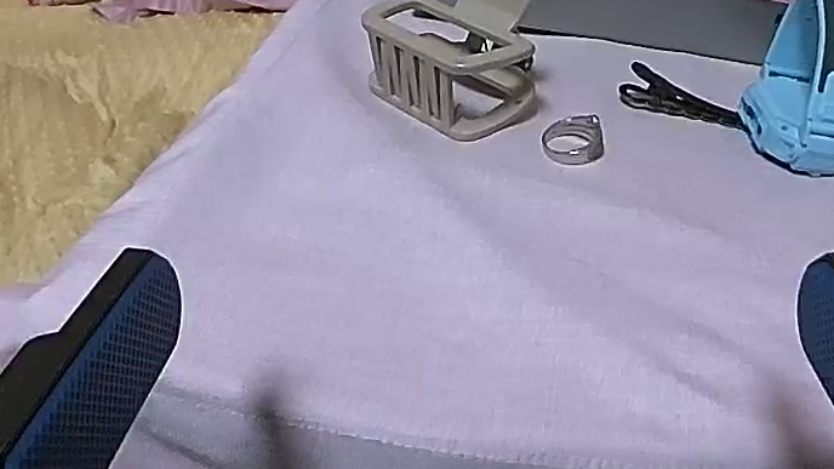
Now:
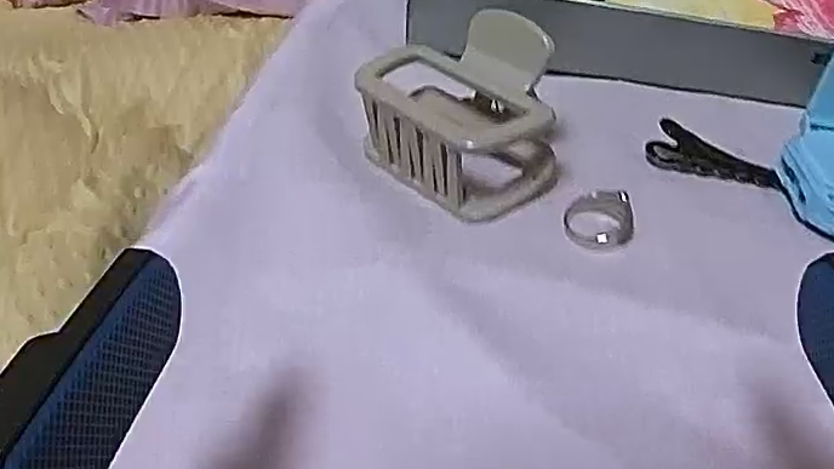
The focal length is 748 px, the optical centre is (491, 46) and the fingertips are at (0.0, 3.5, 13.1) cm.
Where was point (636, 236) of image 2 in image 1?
[606, 154]
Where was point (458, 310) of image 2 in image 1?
[448, 199]
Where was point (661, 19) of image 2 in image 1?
out of view
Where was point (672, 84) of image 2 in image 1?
[647, 43]
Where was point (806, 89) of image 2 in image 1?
[767, 43]
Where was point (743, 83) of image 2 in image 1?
[713, 43]
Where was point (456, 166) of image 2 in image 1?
[448, 92]
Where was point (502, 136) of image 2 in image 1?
[489, 60]
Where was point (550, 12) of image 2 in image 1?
out of view
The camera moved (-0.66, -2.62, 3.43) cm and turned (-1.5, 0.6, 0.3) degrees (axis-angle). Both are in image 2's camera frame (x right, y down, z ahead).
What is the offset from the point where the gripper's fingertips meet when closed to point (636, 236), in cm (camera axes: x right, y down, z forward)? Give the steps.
Same point in image 1: (606, 154)
Lens distortion: small
With the camera's turn undone = (606, 154) rotated by (1.5, -0.6, -0.3) degrees = (598, 133)
Shift in y = 133 − 236 = -103 px
Pixels from centre = 133 − 46 = 87 px
Depth = (focal length × move down − pixels from centre × move ahead) ÷ shift = (748 × (-2.62) − 87 × 3.43) ÷ (-103) = (-1959.76 − 298.41) ÷ (-103) = -2258.17 ÷ (-103) = 21.9 cm
Right of the camera ≈ 4.4 cm
Down from the camera ≈ 5.8 cm
Offset = (right, down, depth) − fingertips = (4.4, 5.8, 21.9) − (0.0, 3.5, 13.1) = (4.4, 2.3, 8.8) cm
Between the fingers? no
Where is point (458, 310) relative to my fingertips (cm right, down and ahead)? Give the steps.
Same point in image 1: (448, 199)
Lens distortion: small
With the camera's turn undone = (448, 199) rotated by (1.5, -0.6, -0.3) degrees = (441, 179)
Shift in y = 179 − 310 = -131 px
Pixels from centre = 179 − 46 = 133 px
Depth = (focal length × move down − pixels from centre × move ahead) ÷ shift = (748 × (-2.62) − 133 × 3.43) ÷ (-131) = (-1959.76 − 456.19) ÷ (-131) = -2415.95 ÷ (-131) = 18.4 cm
Right of the camera ≈ -0.9 cm
Down from the camera ≈ 6.8 cm
Offset = (right, down, depth) − fingertips = (-0.9, 6.8, 18.4) − (0.0, 3.5, 13.1) = (-0.9, 3.3, 5.3) cm
Between the fingers? no
